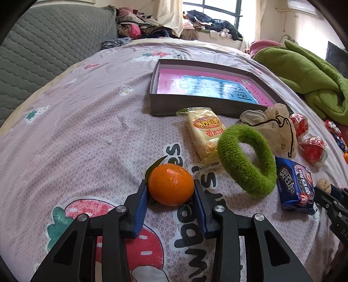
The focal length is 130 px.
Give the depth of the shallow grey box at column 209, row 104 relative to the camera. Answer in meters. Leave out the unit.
0.19
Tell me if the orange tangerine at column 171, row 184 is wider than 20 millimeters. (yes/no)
yes
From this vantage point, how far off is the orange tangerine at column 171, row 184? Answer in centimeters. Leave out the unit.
9
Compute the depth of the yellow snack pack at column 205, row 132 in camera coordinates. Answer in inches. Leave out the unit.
5
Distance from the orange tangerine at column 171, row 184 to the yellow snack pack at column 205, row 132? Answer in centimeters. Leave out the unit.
7
